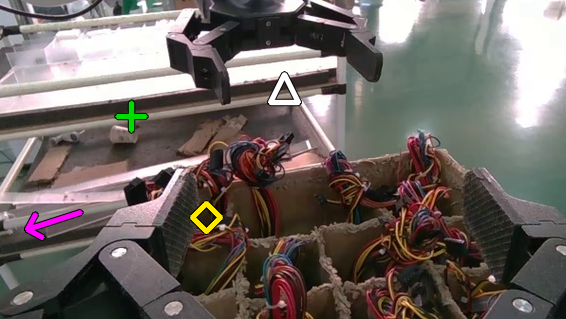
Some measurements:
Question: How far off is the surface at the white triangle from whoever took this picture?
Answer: The camera's distance to the surface at the white triangle comes out to 118.5cm.

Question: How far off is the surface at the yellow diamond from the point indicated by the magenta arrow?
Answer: In the real scene, the point indicated by the magenta arrow and the surface at the yellow diamond are separated by 107.9cm, point to point.

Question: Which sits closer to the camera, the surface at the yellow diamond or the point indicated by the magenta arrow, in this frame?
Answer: Of the surface at the yellow diamond and the point indicated by the magenta arrow, the camera is closer to the surface at the yellow diamond.

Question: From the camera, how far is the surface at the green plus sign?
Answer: From where the picture was taken, the surface at the green plus sign is about 112.1cm away.

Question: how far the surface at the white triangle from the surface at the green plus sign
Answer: Going straight from the surface at the white triangle to the surface at the green plus sign covers 42.3cm.

